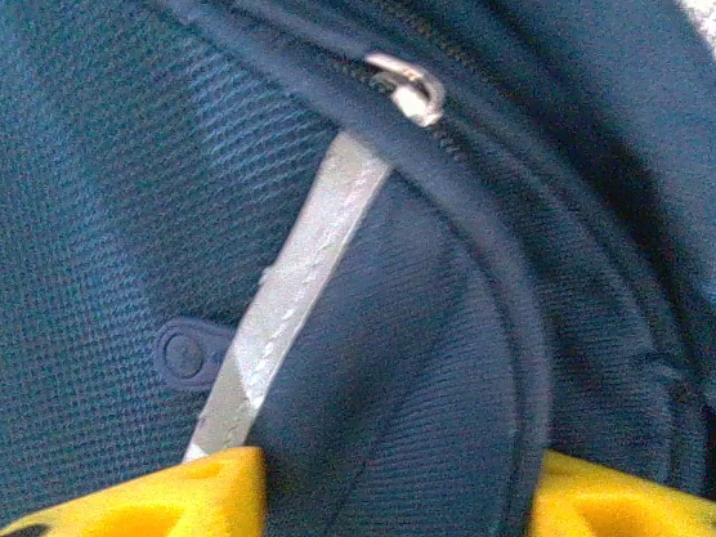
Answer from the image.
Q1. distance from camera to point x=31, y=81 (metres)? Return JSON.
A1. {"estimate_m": 0.091}

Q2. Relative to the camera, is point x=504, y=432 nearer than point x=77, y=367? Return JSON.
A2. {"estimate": true}

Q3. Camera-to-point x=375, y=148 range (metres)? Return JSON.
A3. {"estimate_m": 0.076}

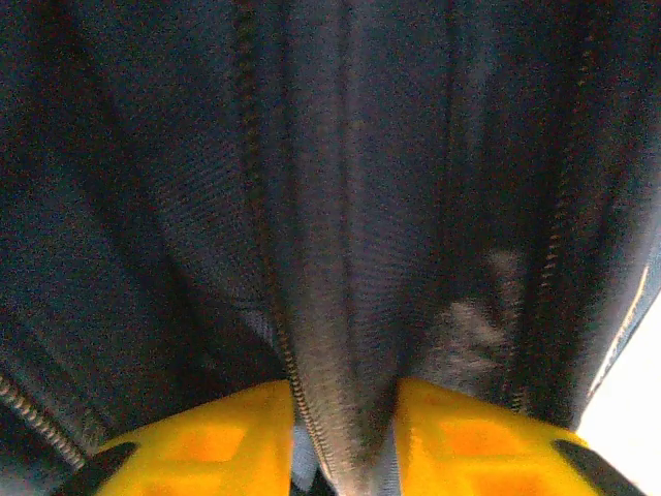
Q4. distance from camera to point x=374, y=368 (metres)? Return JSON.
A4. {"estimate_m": 0.083}

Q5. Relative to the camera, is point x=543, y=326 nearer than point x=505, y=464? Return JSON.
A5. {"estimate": false}

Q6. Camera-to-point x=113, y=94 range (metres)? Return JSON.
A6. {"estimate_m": 0.065}

